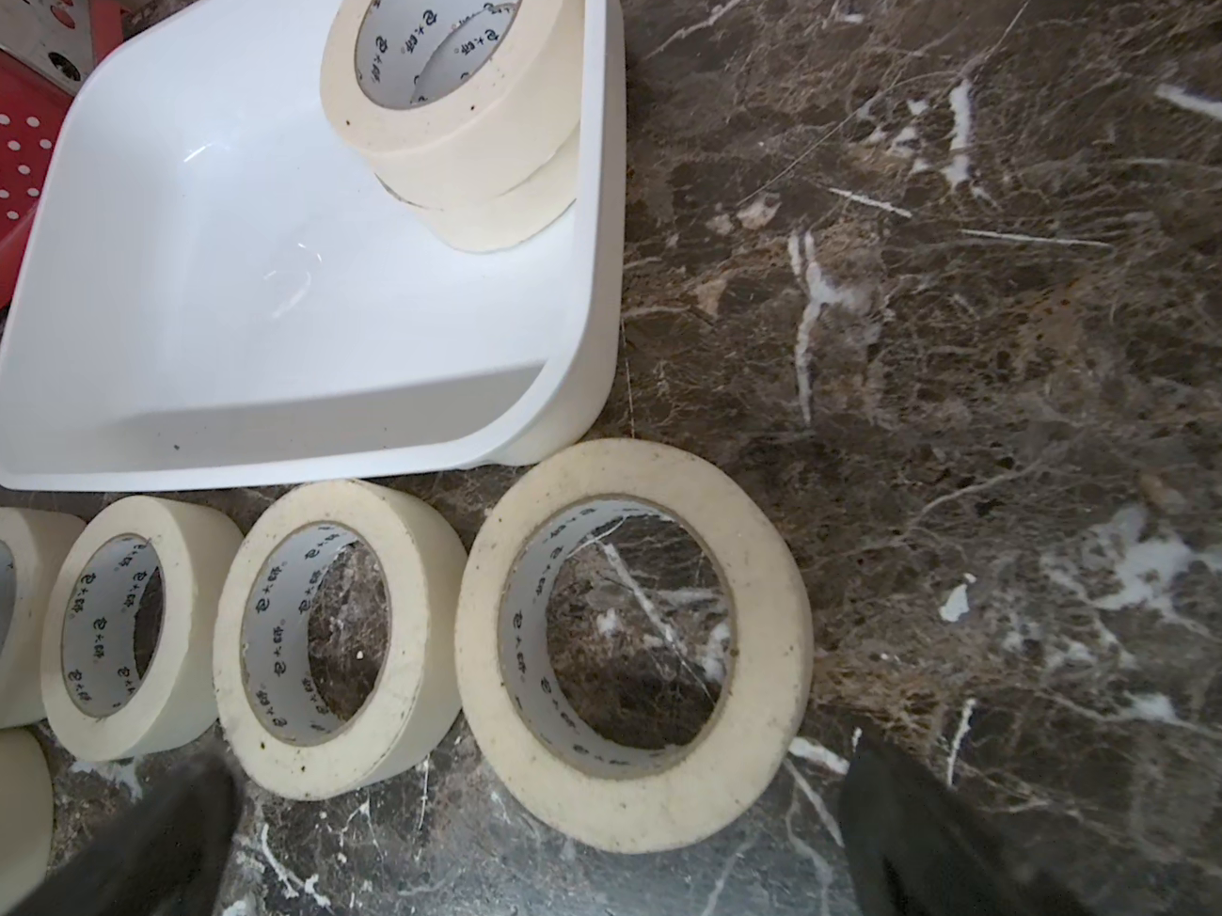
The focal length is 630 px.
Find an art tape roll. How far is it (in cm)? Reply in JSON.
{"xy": [626, 797], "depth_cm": 18.6}
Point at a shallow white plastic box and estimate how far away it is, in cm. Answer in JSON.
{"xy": [249, 332], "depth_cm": 36.7}
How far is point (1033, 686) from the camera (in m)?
0.181
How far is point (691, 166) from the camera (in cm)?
27.0
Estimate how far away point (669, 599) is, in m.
0.230
